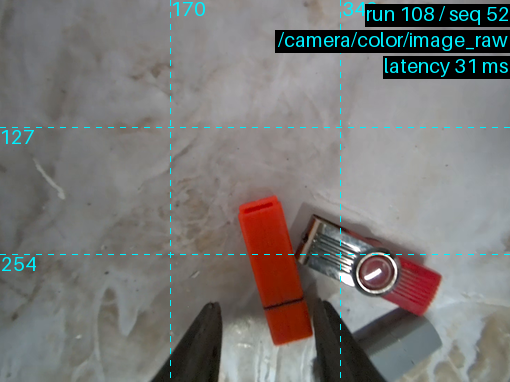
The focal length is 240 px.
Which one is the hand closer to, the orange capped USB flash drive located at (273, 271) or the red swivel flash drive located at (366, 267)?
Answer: The orange capped USB flash drive
